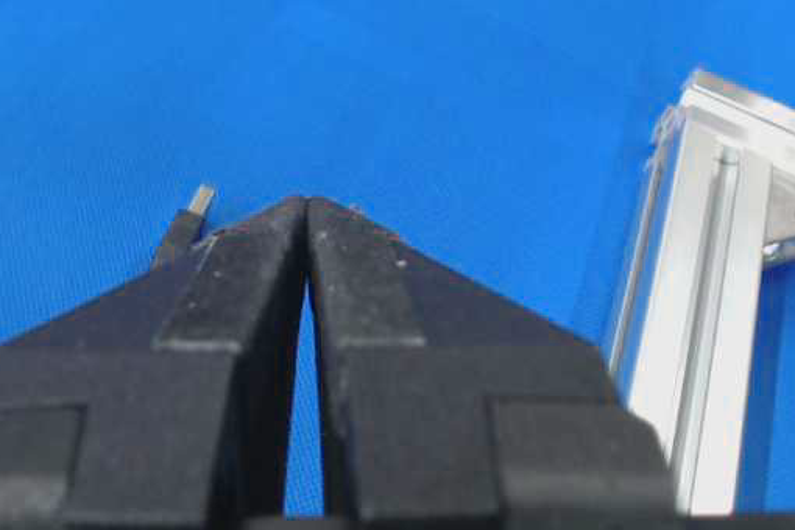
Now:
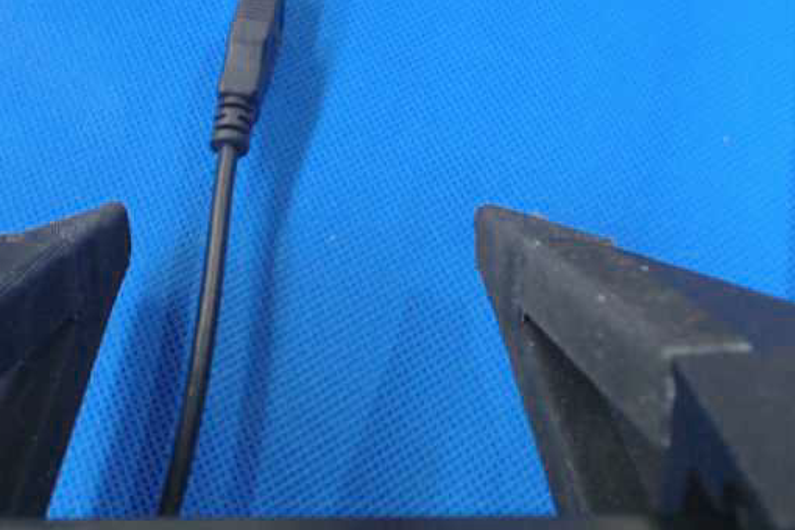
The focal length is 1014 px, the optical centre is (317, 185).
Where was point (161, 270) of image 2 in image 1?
hidden
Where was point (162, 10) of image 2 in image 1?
[112, 223]
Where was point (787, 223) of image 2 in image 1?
hidden
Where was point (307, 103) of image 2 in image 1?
hidden
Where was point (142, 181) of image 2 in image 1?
hidden
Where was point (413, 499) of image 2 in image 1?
out of view
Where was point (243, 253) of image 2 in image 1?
hidden
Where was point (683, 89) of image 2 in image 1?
hidden
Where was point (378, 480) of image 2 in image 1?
out of view
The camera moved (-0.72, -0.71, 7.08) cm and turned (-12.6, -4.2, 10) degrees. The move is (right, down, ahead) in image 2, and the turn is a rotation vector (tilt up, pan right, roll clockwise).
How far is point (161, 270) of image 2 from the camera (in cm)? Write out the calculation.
Match in image 1: hidden, so can't triangulate
Depth ≈ 17.5 cm
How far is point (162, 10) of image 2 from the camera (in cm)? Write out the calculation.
Match in image 1: (112, 223)
Lens distortion: small
Corrected for the turn = (112, 223) rotated by (12.6, 4.2, -10) degrees = (176, 29)
Parallax in y = 29 - 10 = 19 px
Pixels from centre = 29 - 185 = -156 px
Depth = (focal length · move down - pixels from centre · move ahead) / parallax = (1014 · (-0.71) - (-156) · 7.08) / 19 = (-719.94 - (-1104.48)) / 19 = 384.54 / 19 = 20.2 cm
